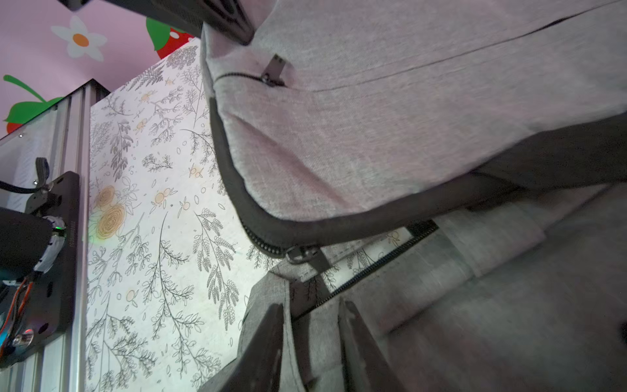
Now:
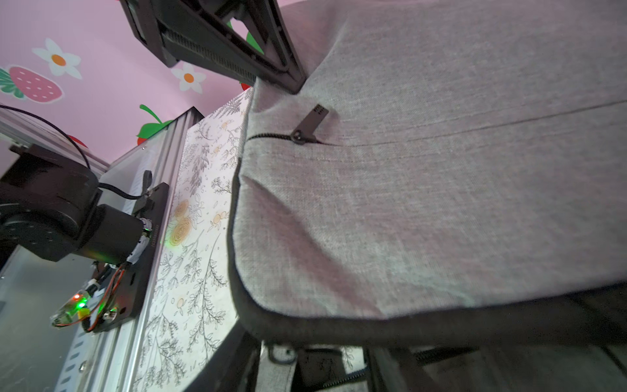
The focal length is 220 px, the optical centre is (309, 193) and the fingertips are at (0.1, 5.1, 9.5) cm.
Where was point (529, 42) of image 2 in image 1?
[432, 3]
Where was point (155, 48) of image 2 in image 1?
out of view
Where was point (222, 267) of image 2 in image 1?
[179, 243]
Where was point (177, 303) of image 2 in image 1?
[126, 296]
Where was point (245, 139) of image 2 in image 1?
[213, 80]
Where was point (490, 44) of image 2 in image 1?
[406, 4]
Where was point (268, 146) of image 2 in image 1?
[242, 84]
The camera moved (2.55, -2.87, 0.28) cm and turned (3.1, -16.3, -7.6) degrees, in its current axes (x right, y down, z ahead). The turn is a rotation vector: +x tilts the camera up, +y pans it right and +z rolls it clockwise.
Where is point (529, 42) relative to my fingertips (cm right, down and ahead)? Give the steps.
Same point in image 1: (432, 3)
Lens distortion: small, but non-square pixels can throw off triangulation
Depth ≈ 11.0 cm
Right of the camera ≈ 11.1 cm
Down from the camera ≈ -7.0 cm
Offset = (right, down, depth) − fingertips = (11.1, -7.0, 11.0) − (0.1, 5.1, 9.5) = (11.0, -12.1, 1.5) cm
Would the fingertips close on that exact spot? no
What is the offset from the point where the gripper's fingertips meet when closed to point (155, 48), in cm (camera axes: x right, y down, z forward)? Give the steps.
Same point in image 1: out of view, so can't triangulate
Depth ≈ 13.6 cm
Right of the camera ≈ -9.6 cm
Down from the camera ≈ -8.3 cm
Offset = (right, down, depth) − fingertips = (-9.6, -8.3, 13.6) − (0.1, 5.1, 9.5) = (-9.7, -13.4, 4.1) cm
Would the fingertips close on that exact spot? no
